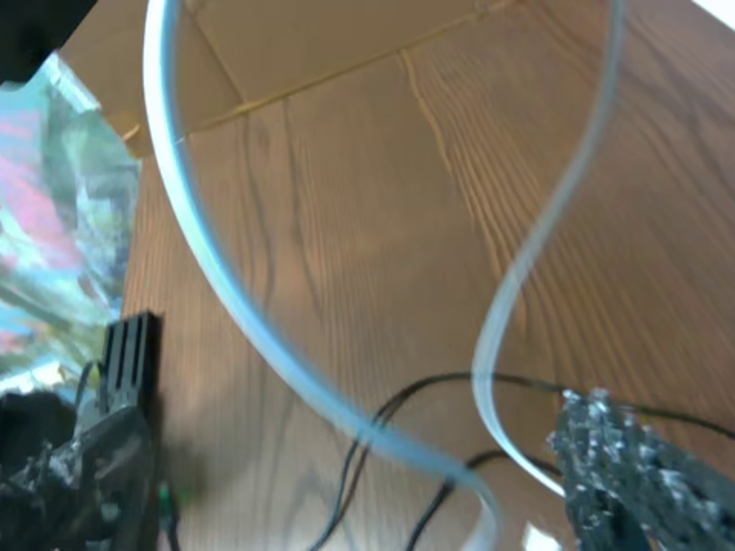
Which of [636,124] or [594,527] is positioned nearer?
[594,527]

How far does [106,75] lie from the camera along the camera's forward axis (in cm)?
72.2

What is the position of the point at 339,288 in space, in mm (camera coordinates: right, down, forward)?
(-31, 14, 541)

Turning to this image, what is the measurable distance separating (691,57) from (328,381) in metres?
0.54

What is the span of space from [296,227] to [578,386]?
36.1 cm

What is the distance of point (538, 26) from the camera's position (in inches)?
27.29

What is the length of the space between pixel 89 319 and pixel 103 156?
489mm

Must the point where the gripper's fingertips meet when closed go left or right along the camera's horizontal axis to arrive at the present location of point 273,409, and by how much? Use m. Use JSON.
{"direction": "left", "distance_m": 0.087}

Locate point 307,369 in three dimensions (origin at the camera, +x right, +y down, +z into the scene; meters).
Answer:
(-0.061, 0.094, 0.496)

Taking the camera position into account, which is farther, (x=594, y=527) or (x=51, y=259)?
(x=51, y=259)

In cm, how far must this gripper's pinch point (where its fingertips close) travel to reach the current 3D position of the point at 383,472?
35.0

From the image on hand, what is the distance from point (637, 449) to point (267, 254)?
55.5 centimetres

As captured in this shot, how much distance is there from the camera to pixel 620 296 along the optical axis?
44.6cm

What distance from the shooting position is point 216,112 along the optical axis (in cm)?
80.1

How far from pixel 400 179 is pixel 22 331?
1.05 meters

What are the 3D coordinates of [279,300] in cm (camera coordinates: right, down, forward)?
(-10.0, 2.8, 55.6)

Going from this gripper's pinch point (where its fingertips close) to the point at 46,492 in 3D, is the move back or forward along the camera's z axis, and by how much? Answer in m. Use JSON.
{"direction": "back", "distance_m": 0.032}

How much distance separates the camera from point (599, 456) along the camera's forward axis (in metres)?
0.08

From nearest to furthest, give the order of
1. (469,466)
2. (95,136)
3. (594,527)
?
(594,527), (469,466), (95,136)

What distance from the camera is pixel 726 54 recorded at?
0.57m

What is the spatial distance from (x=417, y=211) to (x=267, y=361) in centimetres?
23.5

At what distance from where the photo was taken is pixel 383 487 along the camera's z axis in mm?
412

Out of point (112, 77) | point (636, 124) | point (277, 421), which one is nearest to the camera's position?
point (277, 421)

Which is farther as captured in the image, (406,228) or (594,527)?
(406,228)

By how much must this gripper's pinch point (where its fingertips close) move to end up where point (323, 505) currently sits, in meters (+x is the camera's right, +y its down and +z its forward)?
(-0.032, 0.160, 0.323)

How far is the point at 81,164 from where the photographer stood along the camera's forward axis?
32.81 inches

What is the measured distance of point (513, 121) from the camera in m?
0.60
